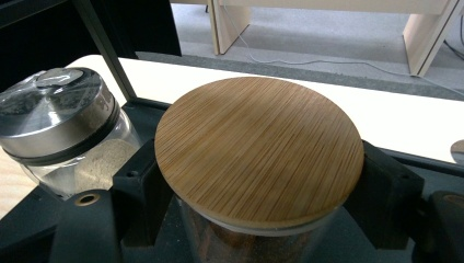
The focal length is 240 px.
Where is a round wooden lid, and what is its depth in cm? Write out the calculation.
Position in the image: (259, 152)
Endpoints: (155, 152), (362, 152)
Span in pixels = 362 − 155 = 207 px
True span ≈ 5.5 cm
Distance from the camera = focal length × true span ÷ span in pixels = 240 × 5.5 ÷ 207 = 6.4 cm
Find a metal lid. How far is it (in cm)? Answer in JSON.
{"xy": [57, 106], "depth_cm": 10.9}
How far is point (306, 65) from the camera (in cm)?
153.2
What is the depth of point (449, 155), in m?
0.21
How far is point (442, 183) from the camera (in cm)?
17.9
